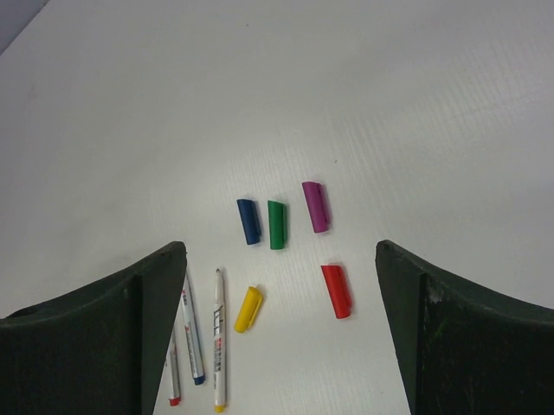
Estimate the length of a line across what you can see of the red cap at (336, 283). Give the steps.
Real size ≈ 4.0 cm
Opposite edges: (331, 265), (347, 317)
Apparent size = √((347 − 331)² + (317 − 265)²) = 54 px
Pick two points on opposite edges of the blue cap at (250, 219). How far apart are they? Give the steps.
Real size ≈ 4.0 cm
Opposite edges: (245, 199), (256, 243)
Apparent size = √((256 − 245)² + (243 − 199)²) = 45 px
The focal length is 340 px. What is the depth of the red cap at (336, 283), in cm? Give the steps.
Distance from the camera = focal length × real size / apparent size = 340 × 4.0 / 54 = 25.2 cm
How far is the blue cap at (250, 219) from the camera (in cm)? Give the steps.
Distance from the camera = focal length × real size / apparent size = 340 × 4.0 / 45 = 30.2 cm
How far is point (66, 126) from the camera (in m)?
0.47
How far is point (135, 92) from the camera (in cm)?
39.4
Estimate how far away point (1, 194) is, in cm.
55.6
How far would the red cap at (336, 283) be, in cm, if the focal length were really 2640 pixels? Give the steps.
Distance from the camera = focal length × real size / apparent size = 2640 × 4.0 / 54 = 195.6 cm
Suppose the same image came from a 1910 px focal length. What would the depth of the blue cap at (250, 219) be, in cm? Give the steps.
Distance from the camera = focal length × real size / apparent size = 1910 × 4.0 / 45 = 169.8 cm
